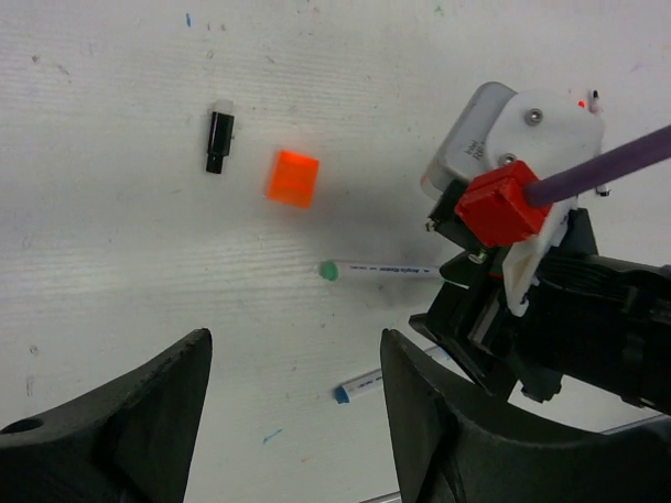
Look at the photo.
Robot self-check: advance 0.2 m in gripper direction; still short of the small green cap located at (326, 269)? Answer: No.
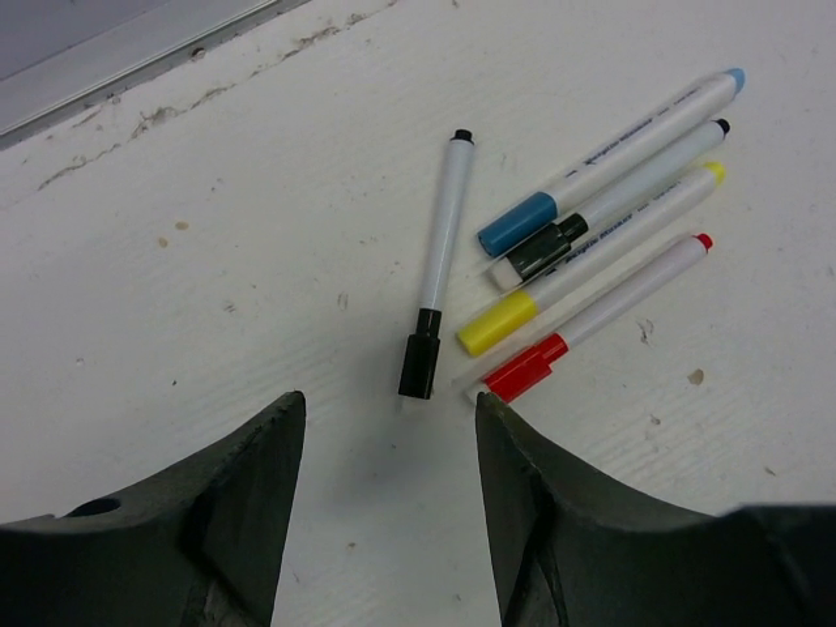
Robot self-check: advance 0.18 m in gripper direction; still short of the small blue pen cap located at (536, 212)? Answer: No.
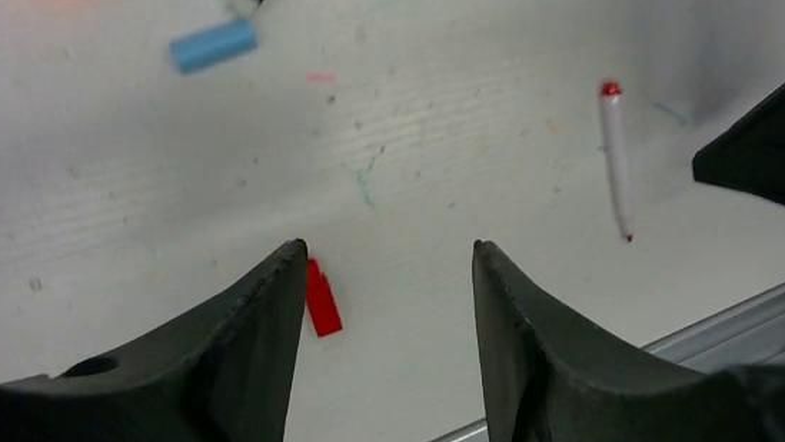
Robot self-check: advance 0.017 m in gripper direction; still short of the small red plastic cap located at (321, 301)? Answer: Yes.
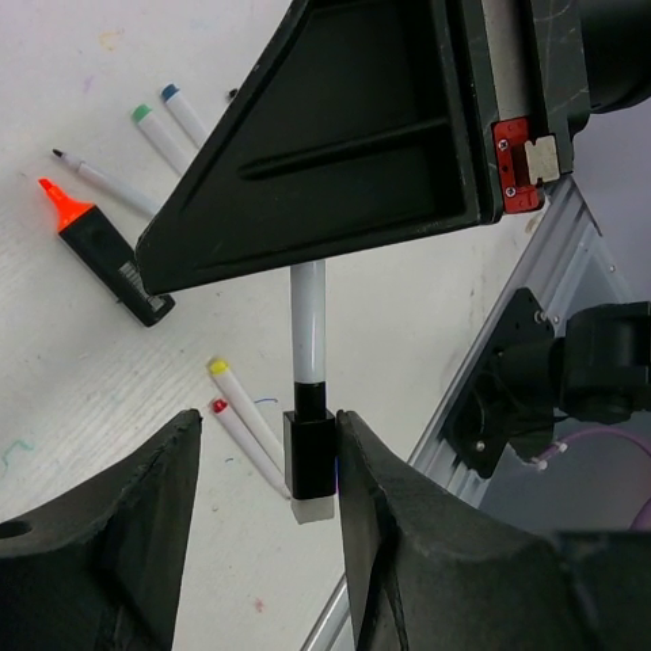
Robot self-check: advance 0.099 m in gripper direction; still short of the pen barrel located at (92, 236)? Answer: Yes.
